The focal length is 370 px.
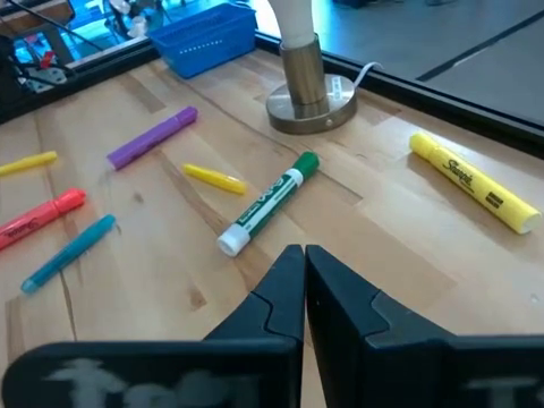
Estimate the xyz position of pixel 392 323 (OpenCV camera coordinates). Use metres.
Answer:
(0.021, 0.020, 0.063)

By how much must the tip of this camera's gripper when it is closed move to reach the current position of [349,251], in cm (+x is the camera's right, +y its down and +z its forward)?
(4.4, 1.6, 15.4)

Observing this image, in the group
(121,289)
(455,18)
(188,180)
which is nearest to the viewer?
(121,289)

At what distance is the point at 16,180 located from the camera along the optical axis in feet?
1.420

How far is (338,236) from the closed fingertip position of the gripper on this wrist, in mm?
170

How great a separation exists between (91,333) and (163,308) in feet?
0.172

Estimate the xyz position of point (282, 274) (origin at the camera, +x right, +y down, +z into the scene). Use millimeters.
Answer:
(2, 16, 83)

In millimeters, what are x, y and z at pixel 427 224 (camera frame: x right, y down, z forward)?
(112, 15, 265)

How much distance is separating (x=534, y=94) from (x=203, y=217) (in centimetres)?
208.9

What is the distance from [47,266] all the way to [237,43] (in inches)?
16.45

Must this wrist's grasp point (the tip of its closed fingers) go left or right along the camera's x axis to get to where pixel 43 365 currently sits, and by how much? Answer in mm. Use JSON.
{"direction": "left", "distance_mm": 32}

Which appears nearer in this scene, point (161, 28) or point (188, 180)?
point (188, 180)

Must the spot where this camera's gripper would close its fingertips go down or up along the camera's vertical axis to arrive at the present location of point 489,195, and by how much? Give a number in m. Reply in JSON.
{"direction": "up", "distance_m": 0.024}

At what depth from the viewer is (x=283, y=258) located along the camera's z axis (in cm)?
9.4

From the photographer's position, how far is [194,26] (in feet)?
1.977

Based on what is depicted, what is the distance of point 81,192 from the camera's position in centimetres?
36.4

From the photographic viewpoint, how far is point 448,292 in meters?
0.225

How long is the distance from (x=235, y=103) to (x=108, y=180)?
179 mm

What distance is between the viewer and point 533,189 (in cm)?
26.9

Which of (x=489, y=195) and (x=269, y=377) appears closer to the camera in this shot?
(x=269, y=377)

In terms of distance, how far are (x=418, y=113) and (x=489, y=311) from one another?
8.63 inches

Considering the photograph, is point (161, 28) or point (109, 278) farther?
point (161, 28)

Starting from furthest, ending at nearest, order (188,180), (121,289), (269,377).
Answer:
(188,180)
(121,289)
(269,377)

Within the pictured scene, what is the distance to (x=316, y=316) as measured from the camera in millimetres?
88

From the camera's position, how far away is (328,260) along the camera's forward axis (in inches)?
3.68

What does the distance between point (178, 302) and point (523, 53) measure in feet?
8.470

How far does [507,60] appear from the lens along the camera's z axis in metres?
2.096
